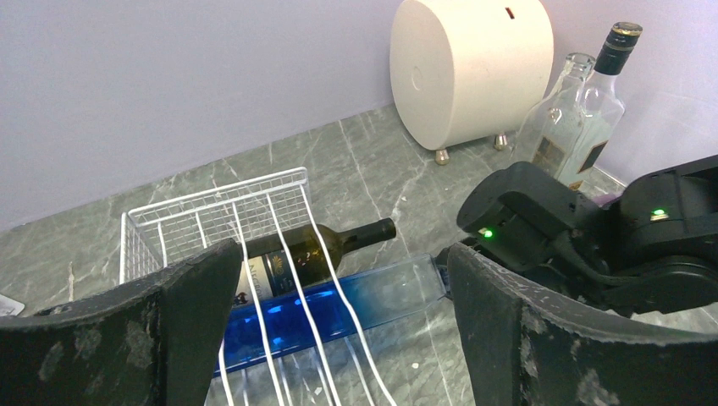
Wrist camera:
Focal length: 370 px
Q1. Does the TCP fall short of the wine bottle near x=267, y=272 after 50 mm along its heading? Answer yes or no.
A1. yes

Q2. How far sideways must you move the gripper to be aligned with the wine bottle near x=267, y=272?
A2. 98 mm to the left

